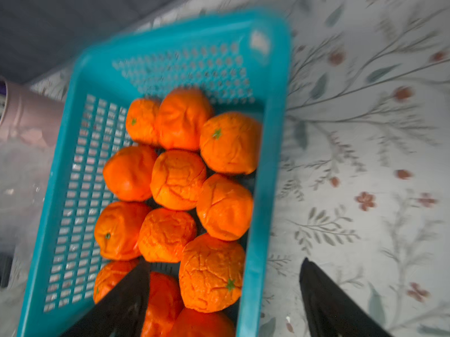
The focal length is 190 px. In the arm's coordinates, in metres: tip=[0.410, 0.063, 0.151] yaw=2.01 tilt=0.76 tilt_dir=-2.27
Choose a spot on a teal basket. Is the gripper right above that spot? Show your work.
Teal basket: at (224, 54)
Going straight down, the gripper lands at: (251, 254)
Gap right in the picture ≈ -0.032 m
Gap up in the picture ≈ 0.179 m
Picture right, in the arm's axes = (cos(yaw), sin(yaw)) = (cos(2.01), sin(2.01)) = (-0.425, 0.905)
Picture up, in the arm's axes = (-sin(yaw), cos(yaw)) = (-0.905, -0.425)
Move = gap right × picture right + gap up × picture up = -0.032 × (-0.425, 0.905) + 0.179 × (-0.905, -0.425) = (-0.148, -0.105) m
Goal = tip + move = (0.410, 0.063) + (-0.148, -0.105) = (0.262, -0.042) m
Distance to move = √((-0.148)² + (-0.105)²) = 0.181 m
Lined up (within 0.02 m)? 0.181 ≥ 0.02, so no
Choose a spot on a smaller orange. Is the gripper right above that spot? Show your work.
Smaller orange: at (225, 199)
Going straight down, the gripper lands at: (251, 254)
Gap right in the picture ≈ -0.034 m
Gap up in the picture ≈ 0.038 m
Picture right, in the arm's axes = (cos(yaw), sin(yaw)) = (cos(2.01), sin(2.01)) = (-0.425, 0.905)
Picture up, in the arm's axes = (-sin(yaw), cos(yaw)) = (-0.905, -0.425)
Move = gap right × picture right + gap up × picture up = -0.034 × (-0.425, 0.905) + 0.038 × (-0.905, -0.425) = (-0.020, -0.047) m
Goal = tip + move = (0.410, 0.063) + (-0.020, -0.047) = (0.390, 0.016) m
Distance to move = √((-0.020)² + (-0.047)²) = 0.051 m
Lined up (within 0.02 m)? 0.051 ≥ 0.02, so no
